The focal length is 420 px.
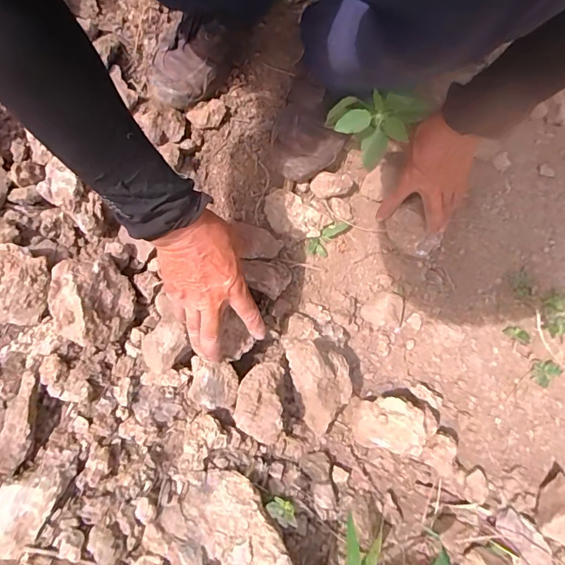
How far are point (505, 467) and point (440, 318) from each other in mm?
195

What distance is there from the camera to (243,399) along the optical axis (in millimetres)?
468

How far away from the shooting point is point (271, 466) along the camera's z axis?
506 millimetres

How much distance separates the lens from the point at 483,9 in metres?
0.240

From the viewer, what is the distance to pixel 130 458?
18.38 inches

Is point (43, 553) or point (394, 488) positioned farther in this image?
point (394, 488)

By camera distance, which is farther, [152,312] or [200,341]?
[152,312]

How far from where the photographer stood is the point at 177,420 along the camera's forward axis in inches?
19.17

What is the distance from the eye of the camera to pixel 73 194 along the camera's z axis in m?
0.473

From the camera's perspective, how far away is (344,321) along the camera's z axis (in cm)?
55.6

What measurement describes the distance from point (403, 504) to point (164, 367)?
0.348 meters

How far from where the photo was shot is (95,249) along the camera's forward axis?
522 mm

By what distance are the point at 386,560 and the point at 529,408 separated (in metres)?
0.268

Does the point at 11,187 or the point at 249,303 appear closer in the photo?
the point at 249,303

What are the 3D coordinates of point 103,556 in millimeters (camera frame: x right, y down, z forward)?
(-177, 267, 427)

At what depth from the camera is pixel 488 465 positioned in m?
0.571

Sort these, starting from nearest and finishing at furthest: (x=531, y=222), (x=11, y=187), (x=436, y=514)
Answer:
1. (x=11, y=187)
2. (x=436, y=514)
3. (x=531, y=222)

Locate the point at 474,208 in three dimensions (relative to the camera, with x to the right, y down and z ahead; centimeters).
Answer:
(28.7, -11.4, 64.3)

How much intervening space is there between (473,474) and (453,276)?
0.832 feet

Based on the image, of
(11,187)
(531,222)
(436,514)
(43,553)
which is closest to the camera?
(43,553)

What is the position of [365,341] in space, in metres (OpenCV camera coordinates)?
(0.108, 0.076, 0.574)

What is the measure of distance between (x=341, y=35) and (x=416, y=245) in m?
0.323

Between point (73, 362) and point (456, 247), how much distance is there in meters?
0.541
